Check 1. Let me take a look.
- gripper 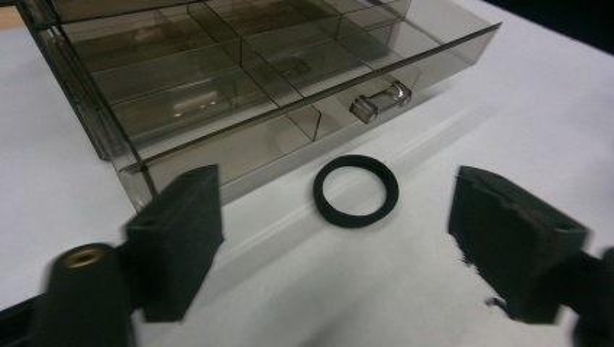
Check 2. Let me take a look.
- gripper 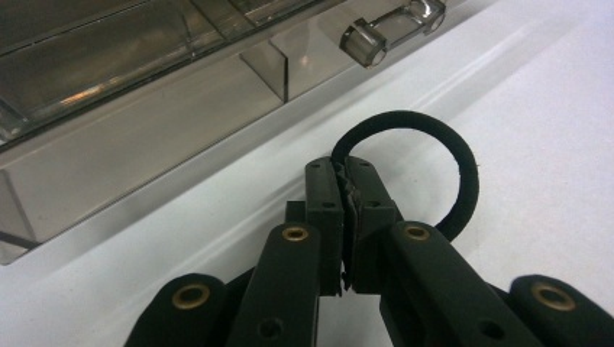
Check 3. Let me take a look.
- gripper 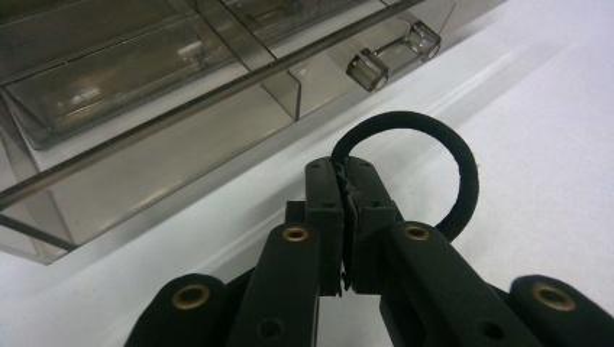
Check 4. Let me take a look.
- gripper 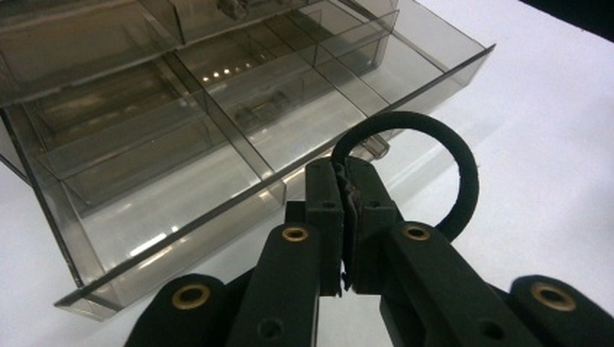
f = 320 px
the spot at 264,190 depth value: 11 cm
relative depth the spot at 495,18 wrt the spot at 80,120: 13 cm
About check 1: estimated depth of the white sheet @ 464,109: 24 cm
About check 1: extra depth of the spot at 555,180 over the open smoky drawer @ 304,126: 6 cm
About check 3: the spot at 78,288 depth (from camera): 11 cm
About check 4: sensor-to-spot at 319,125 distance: 22 cm
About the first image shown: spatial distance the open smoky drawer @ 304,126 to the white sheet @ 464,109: 16 cm
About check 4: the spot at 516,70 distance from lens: 27 cm
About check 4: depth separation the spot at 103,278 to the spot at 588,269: 8 cm
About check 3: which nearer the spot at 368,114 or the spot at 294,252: the spot at 294,252
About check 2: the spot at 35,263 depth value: 10 cm
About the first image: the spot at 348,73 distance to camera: 25 cm
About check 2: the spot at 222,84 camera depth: 7 cm
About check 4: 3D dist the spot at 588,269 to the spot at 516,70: 18 cm
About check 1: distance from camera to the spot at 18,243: 14 cm
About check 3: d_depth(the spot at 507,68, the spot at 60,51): 6 cm
